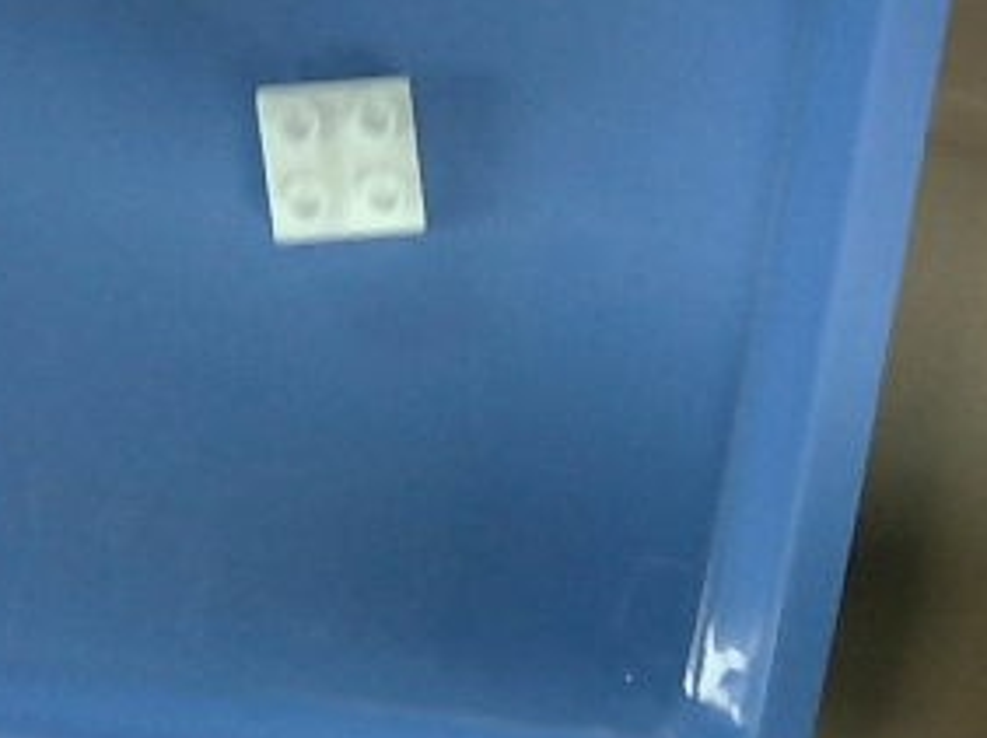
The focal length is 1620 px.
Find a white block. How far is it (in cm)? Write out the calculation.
Location: (337, 145)
Edges: (331, 80), (350, 240)
Span in pixels = √((350 - 331)² + (240 - 80)²) = 161 px
Actual span ≈ 3.3 cm
Distance = focal length × actual span / span in pixels = 1620 × 3.3 / 161 = 33.2 cm
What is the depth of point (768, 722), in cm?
36.0
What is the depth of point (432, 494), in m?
0.375
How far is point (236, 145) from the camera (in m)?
0.357
